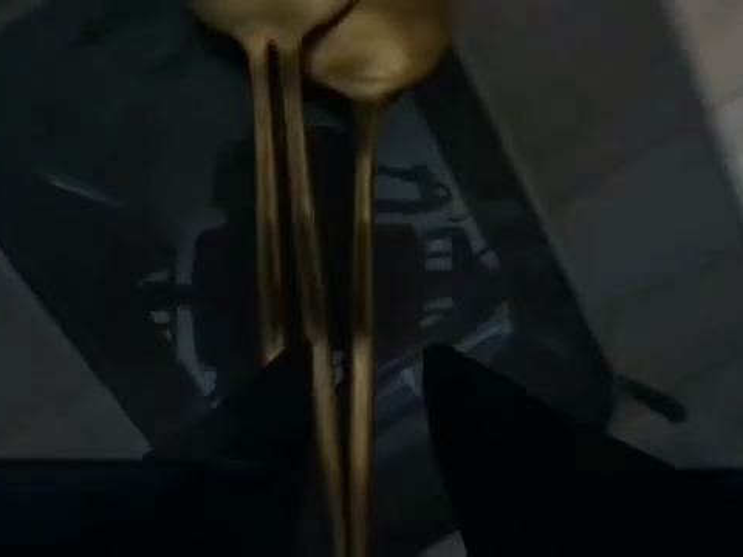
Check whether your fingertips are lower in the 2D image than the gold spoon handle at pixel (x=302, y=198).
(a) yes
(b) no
(a) yes
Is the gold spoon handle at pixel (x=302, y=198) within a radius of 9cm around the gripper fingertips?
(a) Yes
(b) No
(a) Yes
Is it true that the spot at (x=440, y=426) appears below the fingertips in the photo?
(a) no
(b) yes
(b) yes
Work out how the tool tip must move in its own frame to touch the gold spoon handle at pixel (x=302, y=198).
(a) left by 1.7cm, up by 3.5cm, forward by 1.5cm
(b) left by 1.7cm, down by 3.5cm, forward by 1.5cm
(a) left by 1.7cm, up by 3.5cm, forward by 1.5cm
